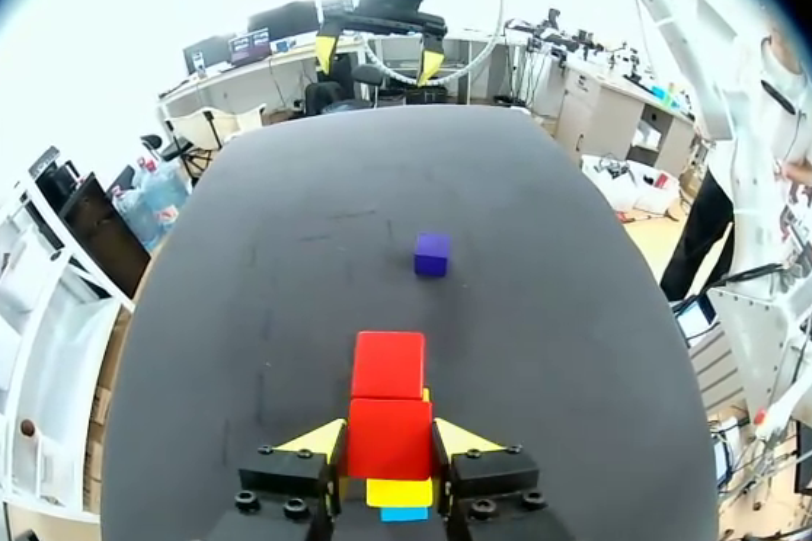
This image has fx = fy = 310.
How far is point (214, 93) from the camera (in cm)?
217.1
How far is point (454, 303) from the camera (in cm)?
28.6
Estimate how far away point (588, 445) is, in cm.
20.1
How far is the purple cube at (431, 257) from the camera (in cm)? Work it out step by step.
Real size ≈ 4.1 cm
Edge pixels: (430, 275), (434, 233)
Size in the image = sqrt((434 - 430)^2 + (275 - 233)^2) = 42 px
Distance = focal length * real size / size in the image = 310 * 4.1 / 42 = 30.3 cm
